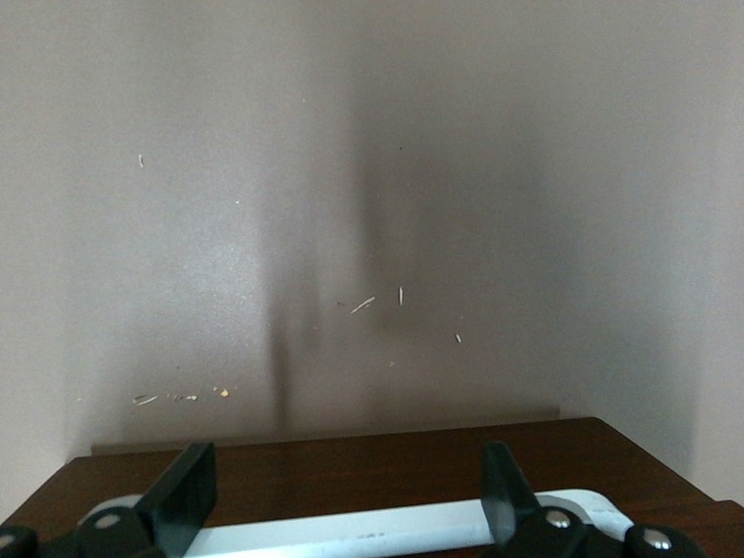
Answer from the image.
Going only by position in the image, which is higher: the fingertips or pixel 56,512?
The fingertips.
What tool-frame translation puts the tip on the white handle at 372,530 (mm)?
Right: 9 millimetres / down: 19 millimetres / back: 16 millimetres.
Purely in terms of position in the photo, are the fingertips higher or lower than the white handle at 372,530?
Higher.
